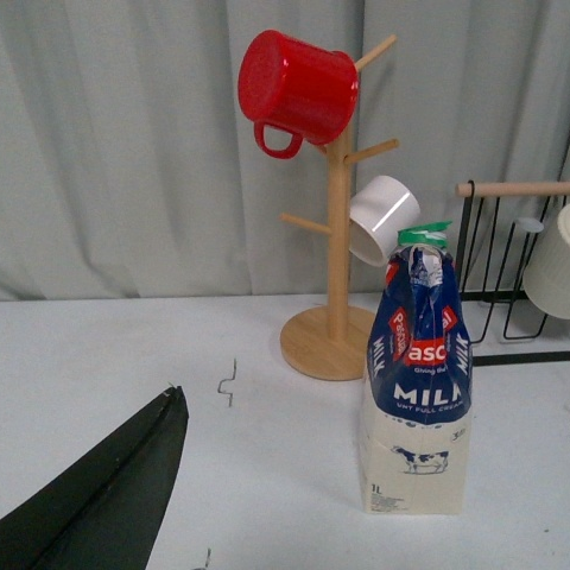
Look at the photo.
### If this image were rotated 180 degrees, on which side of the green cap @ (430,234) would the cup be, left or right?
right

### If something were placed exactly halfway between the cup and the green cap @ (430,234), would it appear to the right of the cup?
yes

